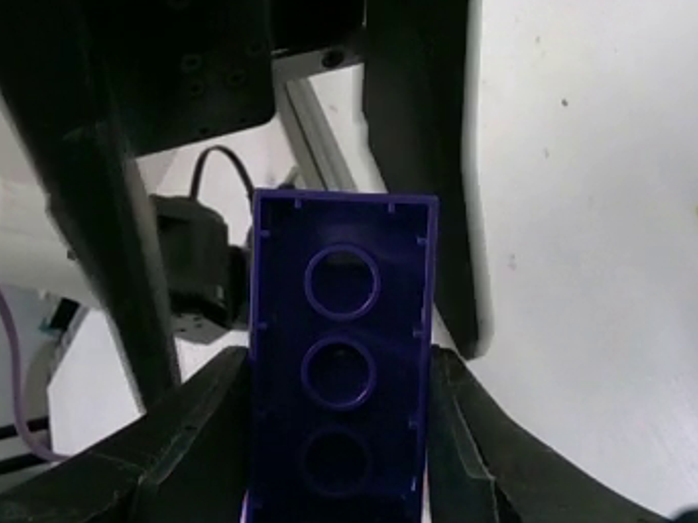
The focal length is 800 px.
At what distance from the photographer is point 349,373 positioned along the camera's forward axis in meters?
0.140

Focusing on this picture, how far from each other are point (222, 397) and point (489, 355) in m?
0.352

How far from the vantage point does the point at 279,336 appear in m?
0.141

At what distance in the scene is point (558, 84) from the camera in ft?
1.456

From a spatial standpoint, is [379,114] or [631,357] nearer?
[379,114]

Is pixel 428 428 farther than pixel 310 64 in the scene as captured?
No

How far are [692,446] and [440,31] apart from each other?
26.5 cm

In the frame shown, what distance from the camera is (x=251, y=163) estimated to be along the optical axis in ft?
2.361

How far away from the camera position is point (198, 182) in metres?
0.782

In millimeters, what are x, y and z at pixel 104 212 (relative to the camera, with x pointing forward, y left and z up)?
(143, 43, 9)

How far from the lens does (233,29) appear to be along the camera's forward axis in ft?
0.578

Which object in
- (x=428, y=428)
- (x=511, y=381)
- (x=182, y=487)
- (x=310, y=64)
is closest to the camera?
(x=182, y=487)

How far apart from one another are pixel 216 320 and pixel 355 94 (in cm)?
20.4

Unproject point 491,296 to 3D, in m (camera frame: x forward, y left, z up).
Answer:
(0.459, -0.082, -0.020)

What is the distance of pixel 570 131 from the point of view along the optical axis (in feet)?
1.414

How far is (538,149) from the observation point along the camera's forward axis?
1.473 feet

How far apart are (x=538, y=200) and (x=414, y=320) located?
1.052 feet

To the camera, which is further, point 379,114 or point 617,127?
point 617,127

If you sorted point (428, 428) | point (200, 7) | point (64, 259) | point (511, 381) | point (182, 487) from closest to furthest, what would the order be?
point (182, 487), point (428, 428), point (200, 7), point (511, 381), point (64, 259)

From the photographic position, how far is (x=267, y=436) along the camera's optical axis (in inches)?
5.50

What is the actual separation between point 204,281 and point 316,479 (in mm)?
407

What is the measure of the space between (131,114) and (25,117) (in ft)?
0.144

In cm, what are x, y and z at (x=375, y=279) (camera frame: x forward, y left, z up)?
(13.7, -0.5, -0.3)
